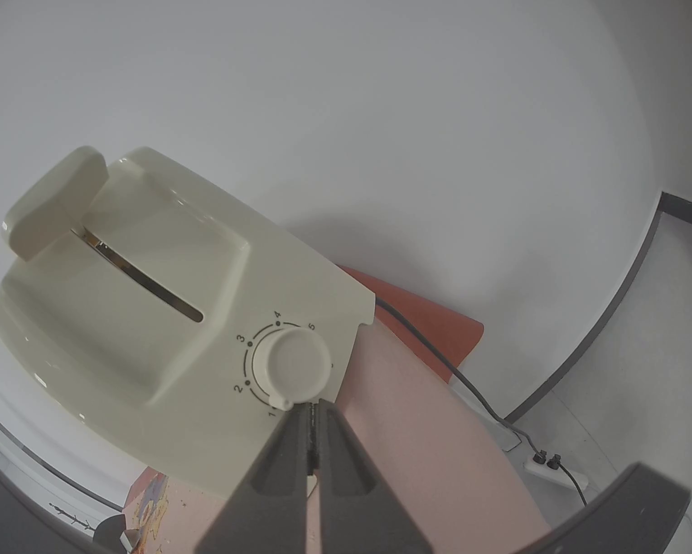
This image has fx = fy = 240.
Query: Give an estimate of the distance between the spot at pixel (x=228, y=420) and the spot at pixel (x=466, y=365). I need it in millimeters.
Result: 427 millimeters
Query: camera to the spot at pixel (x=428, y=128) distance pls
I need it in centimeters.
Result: 23 centimeters
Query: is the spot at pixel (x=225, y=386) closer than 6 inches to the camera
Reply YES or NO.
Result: YES
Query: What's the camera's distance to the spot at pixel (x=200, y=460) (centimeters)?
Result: 6 centimeters
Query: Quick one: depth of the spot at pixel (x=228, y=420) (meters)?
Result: 0.07 meters
